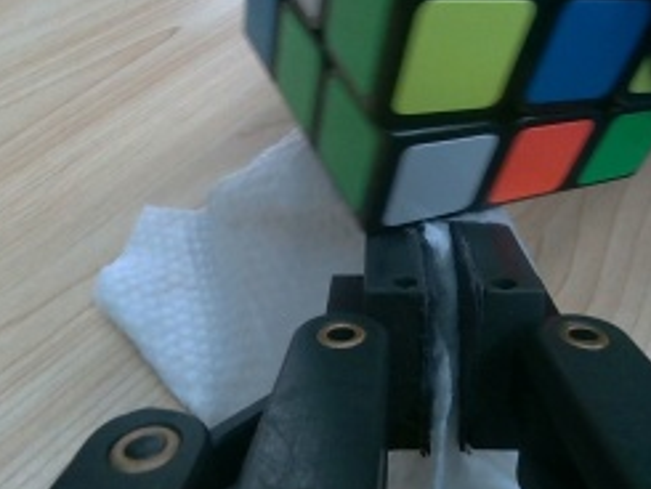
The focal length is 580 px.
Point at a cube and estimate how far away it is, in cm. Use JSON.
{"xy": [437, 54], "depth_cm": 6.4}
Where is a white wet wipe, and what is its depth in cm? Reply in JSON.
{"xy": [211, 293], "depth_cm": 13.9}
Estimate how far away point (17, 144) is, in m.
0.174
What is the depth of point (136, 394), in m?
0.131
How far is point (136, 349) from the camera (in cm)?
13.6
